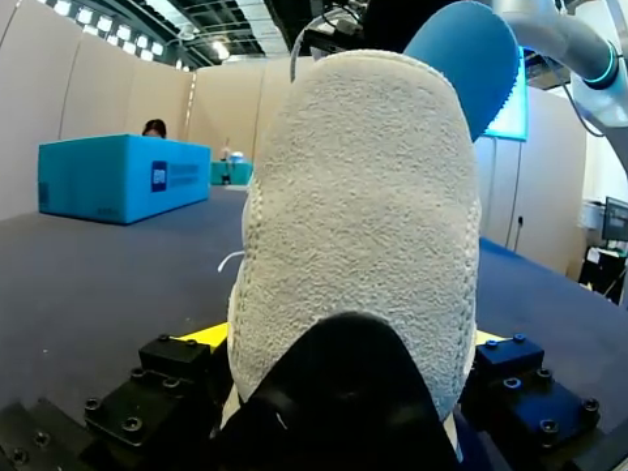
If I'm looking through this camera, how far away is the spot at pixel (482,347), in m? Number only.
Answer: 0.072
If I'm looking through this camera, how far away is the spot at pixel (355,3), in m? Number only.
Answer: 0.170
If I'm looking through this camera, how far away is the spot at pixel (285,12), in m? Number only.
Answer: 3.968
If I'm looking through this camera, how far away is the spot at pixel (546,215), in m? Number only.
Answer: 1.879
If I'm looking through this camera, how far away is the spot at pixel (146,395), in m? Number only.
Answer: 0.052
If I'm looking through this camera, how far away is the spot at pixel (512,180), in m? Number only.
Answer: 1.900
